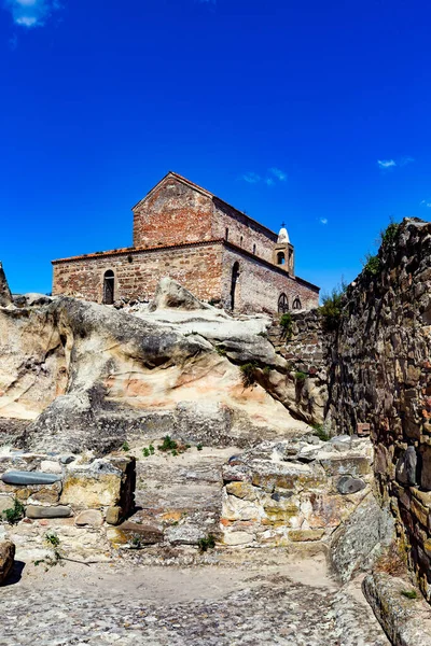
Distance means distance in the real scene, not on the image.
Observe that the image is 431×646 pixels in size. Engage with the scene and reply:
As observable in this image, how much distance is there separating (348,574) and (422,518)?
95cm

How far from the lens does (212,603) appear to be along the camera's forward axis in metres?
4.29

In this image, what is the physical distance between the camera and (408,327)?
487 centimetres

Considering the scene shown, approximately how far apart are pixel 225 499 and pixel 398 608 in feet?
7.42

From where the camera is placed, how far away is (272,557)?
208 inches

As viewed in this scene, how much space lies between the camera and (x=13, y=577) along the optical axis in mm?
4730

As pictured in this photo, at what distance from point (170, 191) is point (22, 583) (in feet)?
89.0

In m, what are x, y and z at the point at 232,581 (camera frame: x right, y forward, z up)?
(0.15, 4.82, -2.27)

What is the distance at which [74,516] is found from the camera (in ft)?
18.0

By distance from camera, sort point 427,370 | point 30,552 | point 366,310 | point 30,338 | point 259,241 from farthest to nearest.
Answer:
1. point 259,241
2. point 30,338
3. point 366,310
4. point 30,552
5. point 427,370

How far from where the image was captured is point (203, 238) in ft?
94.0

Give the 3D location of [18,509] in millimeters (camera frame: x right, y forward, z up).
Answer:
(-1931, 5410, -1836)

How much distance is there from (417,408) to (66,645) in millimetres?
3071

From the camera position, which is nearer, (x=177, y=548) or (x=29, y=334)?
(x=177, y=548)

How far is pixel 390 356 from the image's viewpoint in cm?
553

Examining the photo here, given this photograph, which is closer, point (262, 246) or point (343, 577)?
point (343, 577)

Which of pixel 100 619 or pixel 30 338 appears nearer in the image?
pixel 100 619

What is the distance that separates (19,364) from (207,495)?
28.6 ft

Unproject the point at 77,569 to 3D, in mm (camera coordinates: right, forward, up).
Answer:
(-1267, 5043, -2253)

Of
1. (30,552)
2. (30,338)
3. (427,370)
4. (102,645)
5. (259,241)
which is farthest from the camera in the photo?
(259,241)

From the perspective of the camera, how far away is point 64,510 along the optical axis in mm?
5445

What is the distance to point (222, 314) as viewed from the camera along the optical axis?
15352 mm

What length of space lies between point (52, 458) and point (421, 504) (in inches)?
155
